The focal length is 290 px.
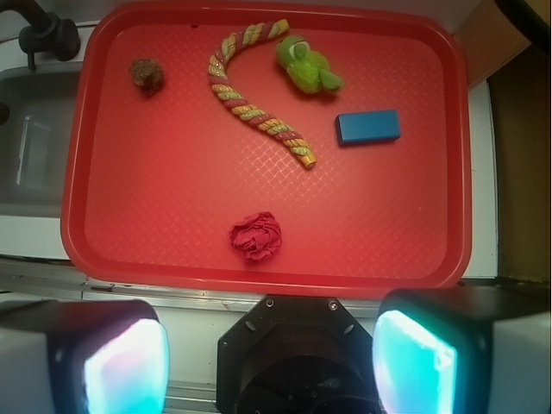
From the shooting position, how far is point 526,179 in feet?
0.854

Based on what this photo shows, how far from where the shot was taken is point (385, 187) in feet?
0.945

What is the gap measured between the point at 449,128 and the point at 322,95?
0.461 ft

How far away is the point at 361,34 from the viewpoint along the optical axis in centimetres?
30.5

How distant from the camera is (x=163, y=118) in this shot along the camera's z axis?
300 millimetres

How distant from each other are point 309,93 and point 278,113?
0.037 m

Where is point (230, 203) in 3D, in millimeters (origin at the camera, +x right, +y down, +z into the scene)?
(-32, -8, 290)

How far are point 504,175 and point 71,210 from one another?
1.512 feet

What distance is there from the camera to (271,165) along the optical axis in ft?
0.958

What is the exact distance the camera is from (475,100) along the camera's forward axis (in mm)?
301

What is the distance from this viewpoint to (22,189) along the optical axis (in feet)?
0.997

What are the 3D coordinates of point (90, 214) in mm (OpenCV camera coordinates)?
(-181, 3, 294)

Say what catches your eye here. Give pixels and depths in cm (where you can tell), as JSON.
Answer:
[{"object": "rock", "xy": [147, 76], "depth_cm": 27.9}, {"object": "tray", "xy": [449, 259], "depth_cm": 27.9}, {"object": "green plush toy", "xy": [307, 65], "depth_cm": 26.5}, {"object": "blue block", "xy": [368, 127], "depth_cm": 27.9}, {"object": "dark red foil ball", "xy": [256, 236], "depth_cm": 25.0}, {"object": "striped rope", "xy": [254, 112]}]

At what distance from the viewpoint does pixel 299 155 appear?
284mm

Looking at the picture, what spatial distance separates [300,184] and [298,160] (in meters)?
0.024
